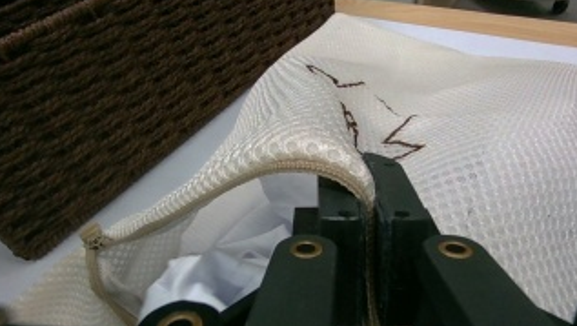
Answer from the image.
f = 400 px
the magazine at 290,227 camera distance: Not visible.
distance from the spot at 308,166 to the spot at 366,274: 3 cm.
